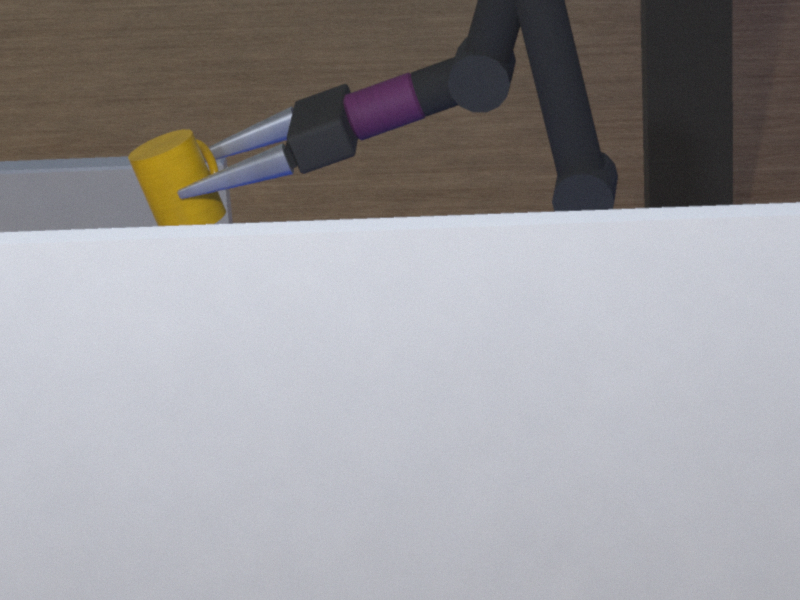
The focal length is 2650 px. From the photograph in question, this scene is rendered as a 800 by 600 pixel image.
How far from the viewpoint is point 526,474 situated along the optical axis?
1859mm

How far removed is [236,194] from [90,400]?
3390 millimetres

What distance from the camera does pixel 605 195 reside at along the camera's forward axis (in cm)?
270.3

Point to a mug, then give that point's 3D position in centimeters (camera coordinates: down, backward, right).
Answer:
(173,173), at (-13.1, -274.1, -23.4)

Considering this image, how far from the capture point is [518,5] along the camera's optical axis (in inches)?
104.20

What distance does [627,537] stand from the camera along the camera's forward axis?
1.88m

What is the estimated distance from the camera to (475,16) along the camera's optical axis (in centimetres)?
268.9

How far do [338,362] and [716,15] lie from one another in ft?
9.15

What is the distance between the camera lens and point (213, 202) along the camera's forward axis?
277.0 centimetres

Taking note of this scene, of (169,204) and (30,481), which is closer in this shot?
(30,481)

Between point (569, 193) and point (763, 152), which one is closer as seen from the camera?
point (569, 193)

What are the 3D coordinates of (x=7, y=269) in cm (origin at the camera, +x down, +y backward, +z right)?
(-2.1, -180.6, -26.8)

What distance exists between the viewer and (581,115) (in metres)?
2.69

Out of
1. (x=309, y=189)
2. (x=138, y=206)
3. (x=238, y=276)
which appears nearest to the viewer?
(x=238, y=276)

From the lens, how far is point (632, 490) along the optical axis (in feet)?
6.11

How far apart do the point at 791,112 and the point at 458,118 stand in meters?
0.69

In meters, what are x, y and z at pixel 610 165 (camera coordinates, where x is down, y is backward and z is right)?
(-0.139, -2.746, 0.218)

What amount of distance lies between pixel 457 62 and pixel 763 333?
37.63 inches
